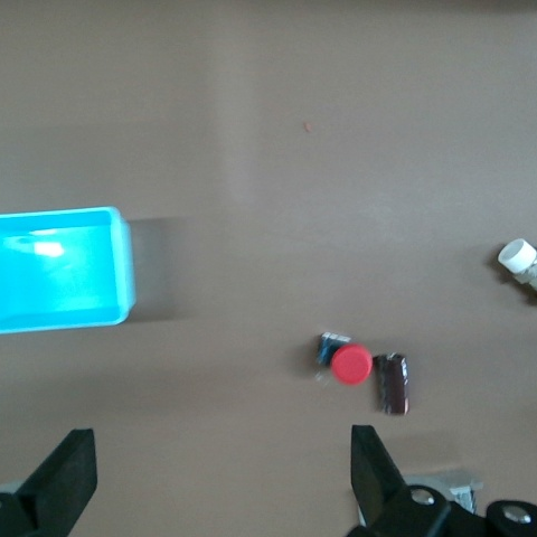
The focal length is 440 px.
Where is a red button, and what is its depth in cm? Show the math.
Pixel: (352, 363)
Edges: (331, 364), (371, 364)
Span in pixels = 371 - 331 = 40 px
Real span ≈ 3.9 cm
Distance = focal length * real span / span in pixels = 440 * 3.9 / 40 = 42.9 cm
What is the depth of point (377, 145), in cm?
47.7
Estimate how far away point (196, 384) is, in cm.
47.5
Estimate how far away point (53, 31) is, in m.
0.45
